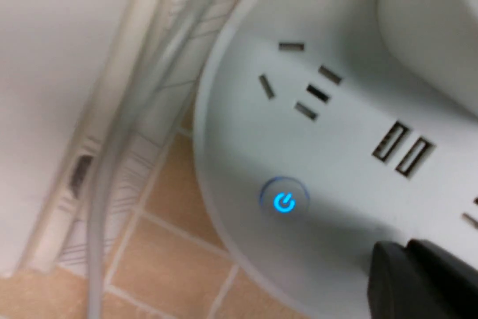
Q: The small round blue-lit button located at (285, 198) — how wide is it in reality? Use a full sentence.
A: The true width of the small round blue-lit button located at (285, 198) is 1.6 centimetres.
